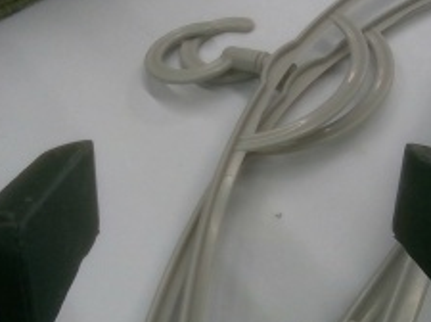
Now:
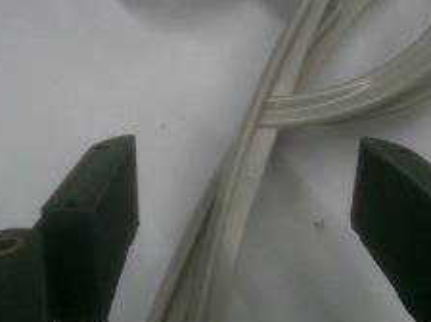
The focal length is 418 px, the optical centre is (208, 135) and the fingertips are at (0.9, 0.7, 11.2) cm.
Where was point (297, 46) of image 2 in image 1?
[258, 108]
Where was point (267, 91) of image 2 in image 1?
[239, 131]
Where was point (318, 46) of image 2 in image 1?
[274, 113]
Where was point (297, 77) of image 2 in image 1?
[258, 125]
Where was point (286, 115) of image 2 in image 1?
[252, 143]
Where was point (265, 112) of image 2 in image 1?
[238, 142]
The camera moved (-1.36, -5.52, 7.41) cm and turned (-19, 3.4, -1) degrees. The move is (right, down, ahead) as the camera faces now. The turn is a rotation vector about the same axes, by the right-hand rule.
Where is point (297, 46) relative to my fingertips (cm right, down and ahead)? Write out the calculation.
Match in image 1: (258, 108)
Lens distortion: small
Without the rotation = (258, 108) rotated by (19, -3.4, 1) degrees = (238, -38)
Shift in y = -38 - 46 = -84 px
Pixels from centre = -38 - 135 = -173 px
Depth = (focal length × move down - pixels from centre × move ahead) / shift = (418 × (-5.52) - (-173) × 7.41) / (-84) = (-2307.36 - (-1281.93)) / (-84) = -1025.43 / (-84) = 12.2 cm
Right of the camera = (x - centre x) × depth / focal length = (297 - 208) × 12.2 / 418 = 2.6 cm
Down from the camera = (y - centre y) × depth / focal length = (46 - 135) × 12.2 / 418 = -2.6 cm
From the fingertips = (right, down, depth) - fingertips = (2.6, -2.6, 12.2) - (0.9, 0.7, 11.2) = (1.7, -3.3, 1.0) cm
Between the fingers? no
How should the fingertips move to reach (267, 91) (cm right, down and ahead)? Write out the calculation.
Match in image 1: (239, 131)
Lens distortion: small
Without the rotation = (239, 131) rotated by (19, -3.4, 1) degrees = (216, -13)
Shift in y = -13 - 91 = -104 px
Pixels from centre = -13 - 135 = -148 px
Depth = (focal length × move down - pixels from centre × move ahead) / shift = (418 × (-5.52) - (-148) × 7.41) / (-104) = (-2307.36 - (-1096.68)) / (-104) = -1210.68 / (-104) = 11.6 cm
Right of the camera = (x - centre x) × depth / focal length = (267 - 208) × 11.6 / 418 = 1.6 cm
Down from the camera = (y - centre y) × depth / focal length = (91 - 135) × 11.6 / 418 = -1.2 cm
From the fingertips = (right, down, depth) - fingertips = (1.6, -1.2, 11.6) - (0.9, 0.7, 11.2) = (0.7, -1.9, 0.4) cm
Between the fingers? maybe
